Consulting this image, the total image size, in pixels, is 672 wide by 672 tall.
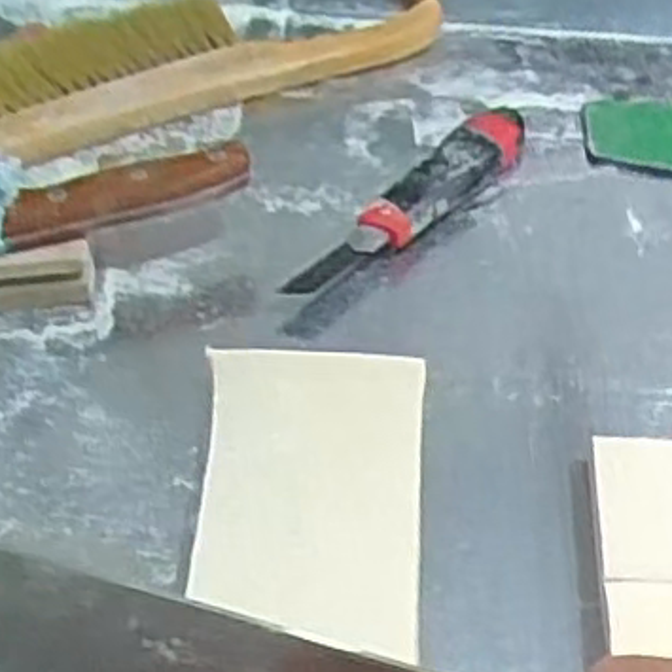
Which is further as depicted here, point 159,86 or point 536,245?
point 159,86

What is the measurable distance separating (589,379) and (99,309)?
247 millimetres

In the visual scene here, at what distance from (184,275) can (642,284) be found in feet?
0.809

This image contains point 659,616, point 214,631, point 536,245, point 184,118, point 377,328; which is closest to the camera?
point 214,631

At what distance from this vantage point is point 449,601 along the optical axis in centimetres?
47.0

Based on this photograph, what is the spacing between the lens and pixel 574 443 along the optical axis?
0.537 metres

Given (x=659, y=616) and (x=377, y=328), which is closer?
(x=659, y=616)

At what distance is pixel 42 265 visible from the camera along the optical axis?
1.877 feet

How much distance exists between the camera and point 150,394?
55.4cm

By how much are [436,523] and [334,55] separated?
0.362 m

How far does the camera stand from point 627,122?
0.734 m

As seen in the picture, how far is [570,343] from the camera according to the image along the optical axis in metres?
0.588

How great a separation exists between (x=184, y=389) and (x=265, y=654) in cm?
29.1

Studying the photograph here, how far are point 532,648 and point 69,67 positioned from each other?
45.1 centimetres

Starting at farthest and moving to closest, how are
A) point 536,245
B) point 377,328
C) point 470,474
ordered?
point 536,245
point 377,328
point 470,474

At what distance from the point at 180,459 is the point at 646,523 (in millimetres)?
207

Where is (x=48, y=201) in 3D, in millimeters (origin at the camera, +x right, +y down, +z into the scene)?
(-135, -63, 560)

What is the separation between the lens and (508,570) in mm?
487

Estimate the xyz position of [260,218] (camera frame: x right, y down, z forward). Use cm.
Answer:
(-4.1, -6.4, 63.9)

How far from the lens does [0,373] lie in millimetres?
558

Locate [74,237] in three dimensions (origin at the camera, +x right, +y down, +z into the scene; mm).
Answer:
(-126, -47, 574)

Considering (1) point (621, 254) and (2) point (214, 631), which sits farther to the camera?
(1) point (621, 254)

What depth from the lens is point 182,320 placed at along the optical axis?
593 mm
